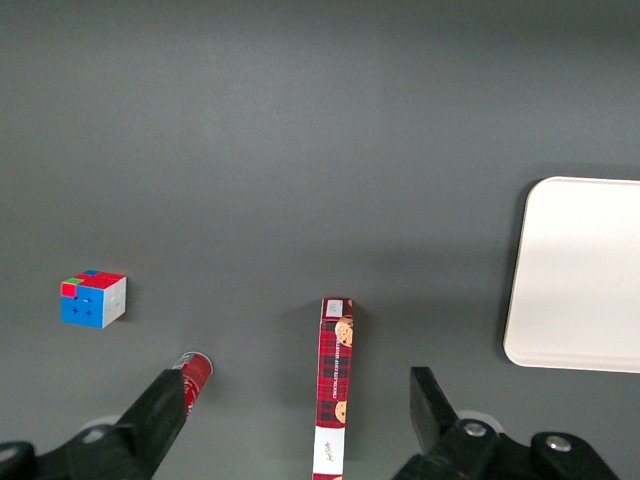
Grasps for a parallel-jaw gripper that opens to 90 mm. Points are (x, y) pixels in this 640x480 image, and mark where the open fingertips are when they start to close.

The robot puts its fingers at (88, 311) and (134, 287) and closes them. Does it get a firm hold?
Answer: No

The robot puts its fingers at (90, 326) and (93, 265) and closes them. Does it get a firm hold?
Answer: Yes

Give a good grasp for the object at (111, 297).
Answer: [[106, 269], [108, 328]]

